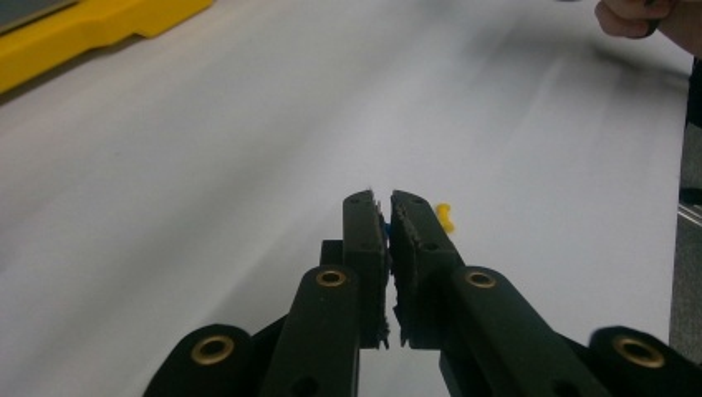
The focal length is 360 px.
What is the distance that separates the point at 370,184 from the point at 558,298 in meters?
0.104

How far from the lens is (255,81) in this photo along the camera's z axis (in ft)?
0.680

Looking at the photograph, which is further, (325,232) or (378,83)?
(378,83)

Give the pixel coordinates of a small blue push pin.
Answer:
(388, 229)

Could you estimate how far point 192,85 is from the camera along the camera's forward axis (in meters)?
0.197

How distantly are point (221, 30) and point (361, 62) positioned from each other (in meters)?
0.091

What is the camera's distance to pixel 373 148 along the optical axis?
196mm

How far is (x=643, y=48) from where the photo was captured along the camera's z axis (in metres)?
0.307

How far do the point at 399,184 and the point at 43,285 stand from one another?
154 mm

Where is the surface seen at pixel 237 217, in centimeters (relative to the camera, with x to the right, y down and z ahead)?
(-5.1, 0.8, 16.0)

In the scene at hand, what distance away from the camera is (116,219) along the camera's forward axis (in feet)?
0.493

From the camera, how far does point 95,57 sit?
19.6 cm

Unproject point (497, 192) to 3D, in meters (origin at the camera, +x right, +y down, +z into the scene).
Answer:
(0.079, -0.003, 0.194)

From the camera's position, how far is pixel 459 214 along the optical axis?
182 mm

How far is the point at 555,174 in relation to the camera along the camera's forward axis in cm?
20.9

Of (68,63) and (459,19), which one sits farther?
(459,19)

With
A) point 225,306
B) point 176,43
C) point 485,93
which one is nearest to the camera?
point 225,306

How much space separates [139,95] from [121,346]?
0.127m

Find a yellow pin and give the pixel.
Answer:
(446, 217)
